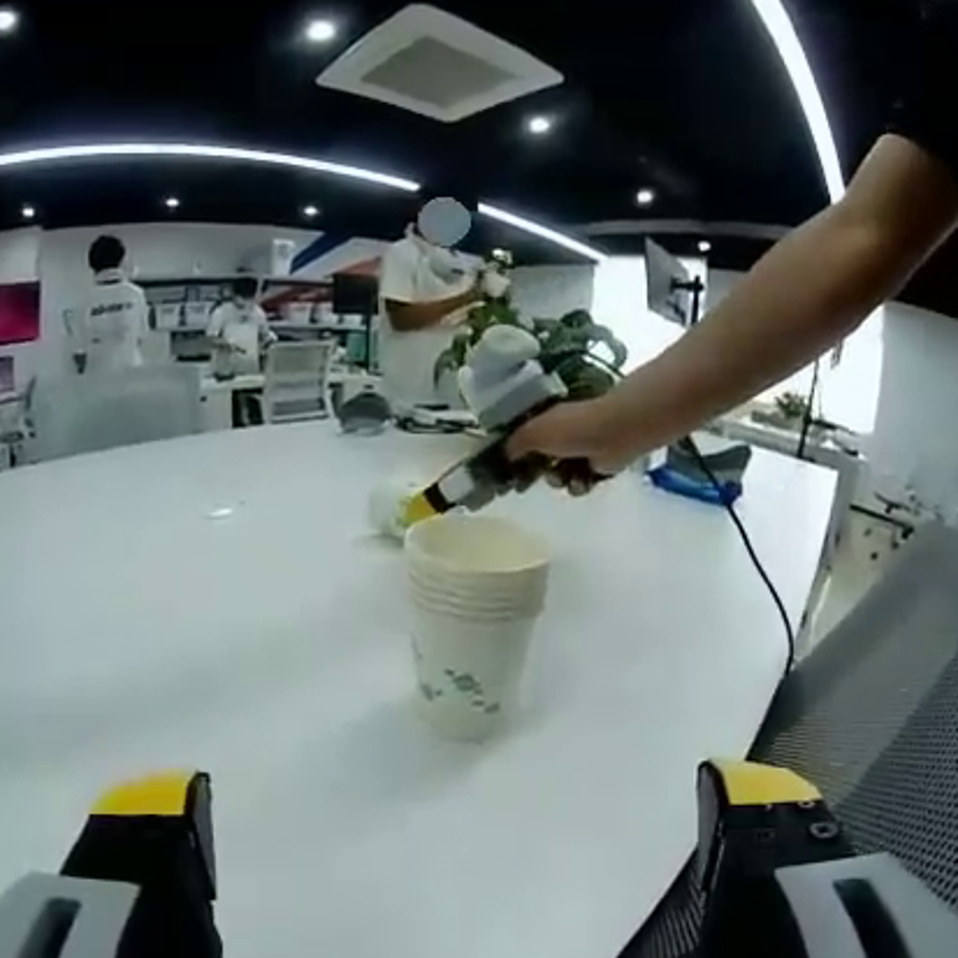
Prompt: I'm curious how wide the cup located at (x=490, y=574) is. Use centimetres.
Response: 5.9 cm

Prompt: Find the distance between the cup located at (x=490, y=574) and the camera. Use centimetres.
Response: 20.9 cm

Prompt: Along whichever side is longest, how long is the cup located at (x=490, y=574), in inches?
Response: 4.9 in

